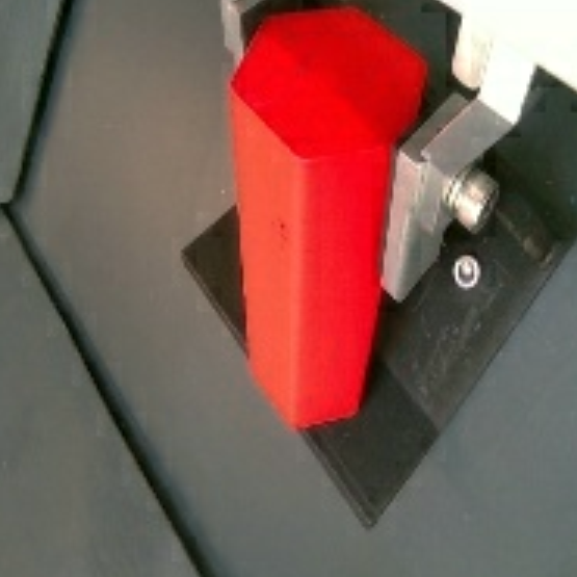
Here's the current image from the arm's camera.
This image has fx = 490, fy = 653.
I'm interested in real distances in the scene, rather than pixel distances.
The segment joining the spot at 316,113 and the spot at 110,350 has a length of 24.3 cm.
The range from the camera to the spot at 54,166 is 33.6 cm.
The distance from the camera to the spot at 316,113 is 11.7 cm.
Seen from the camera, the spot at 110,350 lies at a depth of 31.8 cm.
